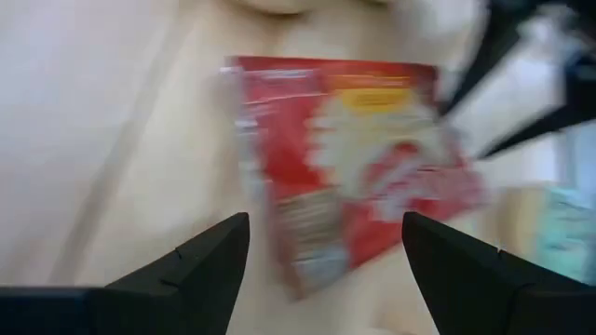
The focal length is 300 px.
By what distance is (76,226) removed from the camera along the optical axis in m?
0.098

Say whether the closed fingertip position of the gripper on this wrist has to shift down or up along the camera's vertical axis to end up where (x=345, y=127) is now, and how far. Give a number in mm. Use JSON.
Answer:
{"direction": "up", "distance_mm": 40}

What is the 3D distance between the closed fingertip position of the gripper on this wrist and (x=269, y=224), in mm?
33

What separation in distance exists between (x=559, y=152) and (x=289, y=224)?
0.327 metres

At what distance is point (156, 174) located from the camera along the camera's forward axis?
0.114 metres

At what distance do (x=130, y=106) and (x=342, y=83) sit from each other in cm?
9.6

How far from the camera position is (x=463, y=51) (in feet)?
0.802

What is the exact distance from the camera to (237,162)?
131 millimetres

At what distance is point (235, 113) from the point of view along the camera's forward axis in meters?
0.134

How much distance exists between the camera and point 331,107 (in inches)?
5.71

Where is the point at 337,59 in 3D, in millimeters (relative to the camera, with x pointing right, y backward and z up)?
(21, -173, 64)

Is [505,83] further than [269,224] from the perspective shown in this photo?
Yes

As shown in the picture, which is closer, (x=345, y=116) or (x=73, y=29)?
(x=73, y=29)

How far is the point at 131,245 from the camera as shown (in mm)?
105

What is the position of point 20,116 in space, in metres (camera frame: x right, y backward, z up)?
(-0.090, -0.096, 0.017)

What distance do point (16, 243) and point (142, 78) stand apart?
0.068m

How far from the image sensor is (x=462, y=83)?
0.637ft

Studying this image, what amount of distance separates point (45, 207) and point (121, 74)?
0.053 m

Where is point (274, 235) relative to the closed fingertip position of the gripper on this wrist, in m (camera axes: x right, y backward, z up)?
(-0.022, -0.023, -0.010)

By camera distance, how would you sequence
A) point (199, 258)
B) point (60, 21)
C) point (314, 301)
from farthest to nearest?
point (314, 301) > point (60, 21) > point (199, 258)

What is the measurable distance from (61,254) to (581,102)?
23.8cm

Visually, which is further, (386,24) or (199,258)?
(386,24)

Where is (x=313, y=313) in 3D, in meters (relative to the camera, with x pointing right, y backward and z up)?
(0.006, -0.136, -0.065)

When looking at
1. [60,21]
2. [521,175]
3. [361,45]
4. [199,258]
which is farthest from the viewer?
[521,175]

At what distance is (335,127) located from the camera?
14.3cm

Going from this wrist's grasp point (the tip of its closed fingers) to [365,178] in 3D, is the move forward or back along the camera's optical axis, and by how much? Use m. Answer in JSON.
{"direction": "forward", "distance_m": 0.037}

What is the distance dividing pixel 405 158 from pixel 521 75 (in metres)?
0.221
